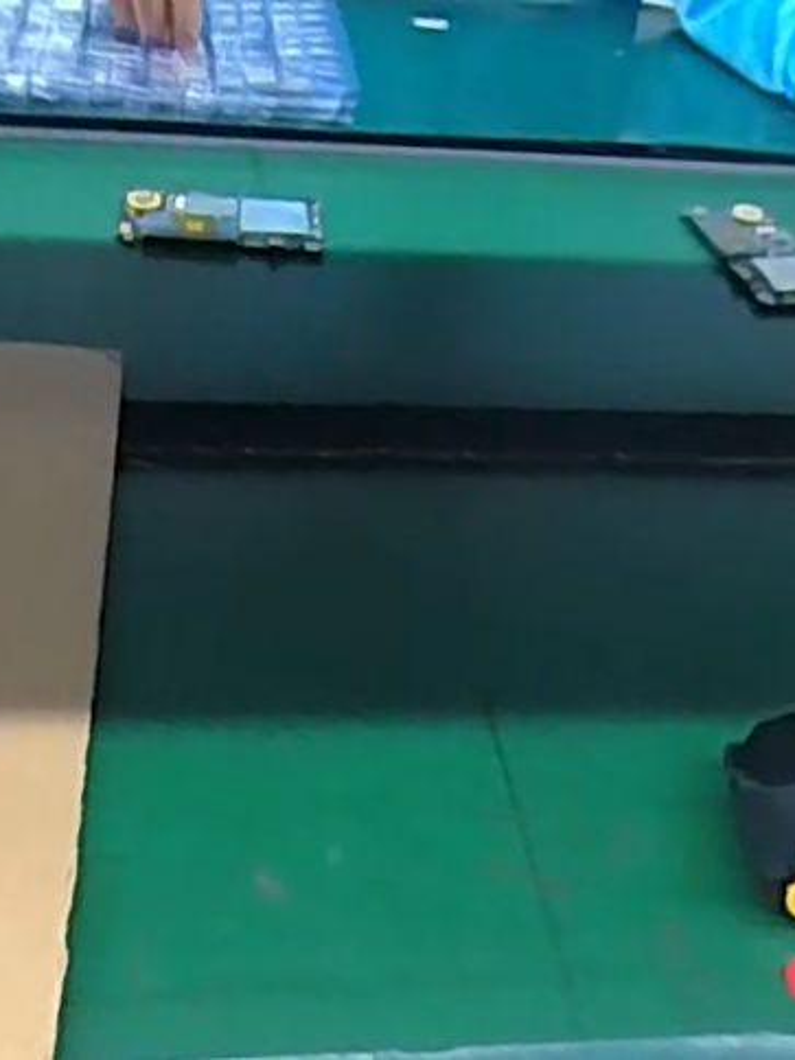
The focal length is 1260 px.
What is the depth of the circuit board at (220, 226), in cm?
77.8
